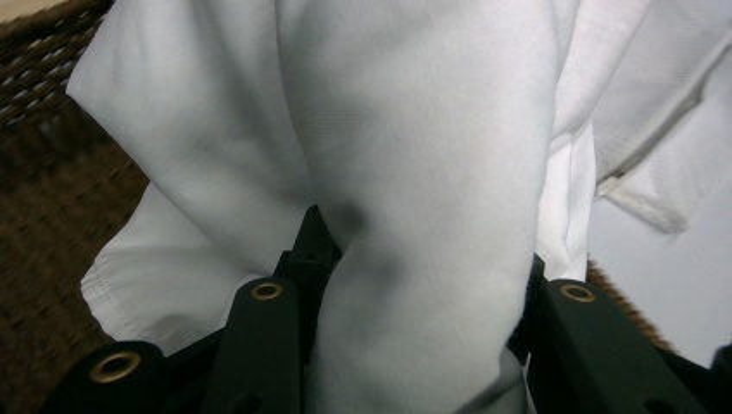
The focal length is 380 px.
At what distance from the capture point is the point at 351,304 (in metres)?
0.070

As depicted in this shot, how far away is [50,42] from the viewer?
21.1cm

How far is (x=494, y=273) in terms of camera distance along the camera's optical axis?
0.207ft

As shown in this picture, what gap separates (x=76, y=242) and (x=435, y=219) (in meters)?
0.249

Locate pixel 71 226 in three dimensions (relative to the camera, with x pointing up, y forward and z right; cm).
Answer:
(-1.2, 22.8, -18.1)

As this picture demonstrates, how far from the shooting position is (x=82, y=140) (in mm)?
244

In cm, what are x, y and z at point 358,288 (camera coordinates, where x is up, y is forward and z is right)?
(-1.5, 7.0, -0.1)

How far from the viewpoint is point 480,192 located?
6.3 cm

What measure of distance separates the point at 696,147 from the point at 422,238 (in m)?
0.431

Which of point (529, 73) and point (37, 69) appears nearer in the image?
point (529, 73)

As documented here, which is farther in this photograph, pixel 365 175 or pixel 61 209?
pixel 61 209

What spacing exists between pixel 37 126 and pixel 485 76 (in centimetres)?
29.3

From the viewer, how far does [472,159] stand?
6.4cm

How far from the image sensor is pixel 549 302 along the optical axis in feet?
0.233

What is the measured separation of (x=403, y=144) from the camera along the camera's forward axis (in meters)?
0.067

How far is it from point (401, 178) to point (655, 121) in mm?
368
